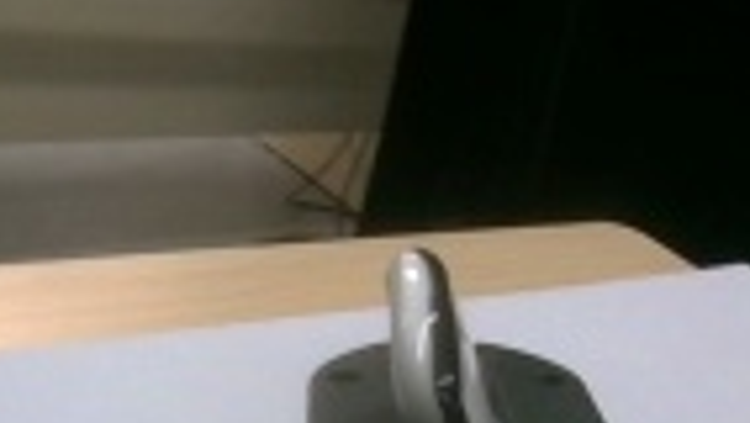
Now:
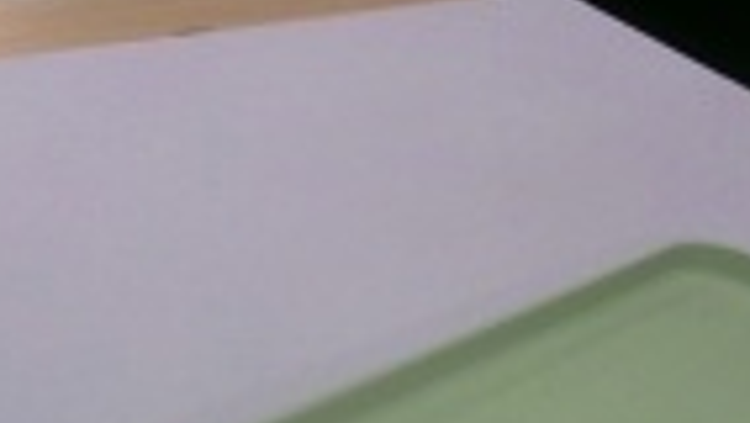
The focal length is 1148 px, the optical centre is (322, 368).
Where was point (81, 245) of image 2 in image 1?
out of view
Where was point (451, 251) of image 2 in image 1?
out of view
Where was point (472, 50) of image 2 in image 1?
[676, 333]
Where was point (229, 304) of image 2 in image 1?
out of view
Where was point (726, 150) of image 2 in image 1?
out of view
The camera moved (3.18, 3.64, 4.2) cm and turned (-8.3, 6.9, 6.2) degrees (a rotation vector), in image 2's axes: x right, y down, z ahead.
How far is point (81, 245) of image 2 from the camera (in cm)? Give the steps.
In image 1: out of view, so can't triangulate
Depth by eye ≈ 36.2 cm
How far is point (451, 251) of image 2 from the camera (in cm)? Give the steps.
In image 1: out of view, so can't triangulate
Depth by eye ≈ 41.2 cm
